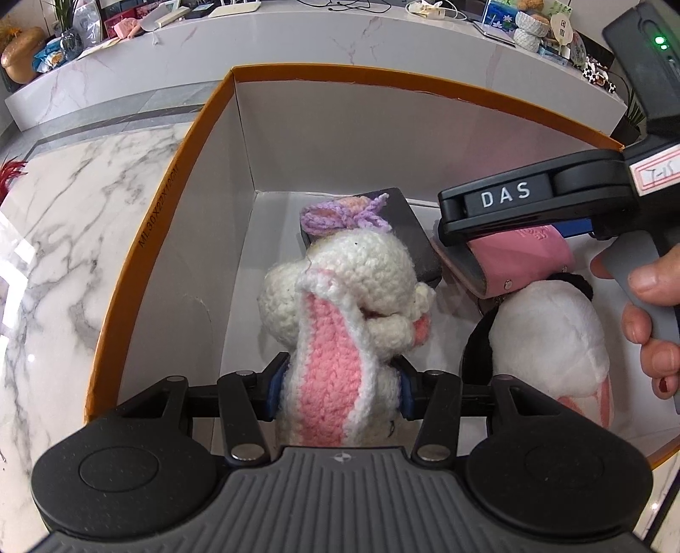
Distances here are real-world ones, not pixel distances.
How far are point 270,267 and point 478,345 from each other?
14.5 centimetres

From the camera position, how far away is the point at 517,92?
99.5 cm

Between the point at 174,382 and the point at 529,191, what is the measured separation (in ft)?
0.458

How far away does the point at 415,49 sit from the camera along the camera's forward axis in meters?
0.923

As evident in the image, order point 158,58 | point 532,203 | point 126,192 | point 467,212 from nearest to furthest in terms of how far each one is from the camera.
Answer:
point 532,203 < point 467,212 < point 126,192 < point 158,58

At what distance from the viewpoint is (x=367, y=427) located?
0.321ft

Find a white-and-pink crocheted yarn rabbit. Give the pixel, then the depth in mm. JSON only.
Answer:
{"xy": [340, 306], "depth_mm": 100}

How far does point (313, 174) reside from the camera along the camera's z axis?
227mm

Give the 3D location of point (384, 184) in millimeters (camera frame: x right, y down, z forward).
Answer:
(33, -76, 233)

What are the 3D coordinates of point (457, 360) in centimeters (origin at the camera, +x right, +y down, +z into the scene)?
(7.4, 4.9, 19.0)

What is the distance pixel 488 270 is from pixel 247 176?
0.174m

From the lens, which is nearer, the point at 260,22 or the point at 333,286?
the point at 333,286

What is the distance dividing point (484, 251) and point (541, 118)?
4.11 inches

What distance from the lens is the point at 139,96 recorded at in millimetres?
1039

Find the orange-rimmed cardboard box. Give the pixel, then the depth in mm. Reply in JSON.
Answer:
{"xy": [221, 101], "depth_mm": 144}

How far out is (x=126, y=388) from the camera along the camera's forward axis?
0.277ft

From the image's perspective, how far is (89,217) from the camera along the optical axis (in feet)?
0.772

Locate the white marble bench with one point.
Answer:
(63, 234)

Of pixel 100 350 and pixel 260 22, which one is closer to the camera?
pixel 100 350

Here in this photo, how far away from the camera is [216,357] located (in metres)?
0.173
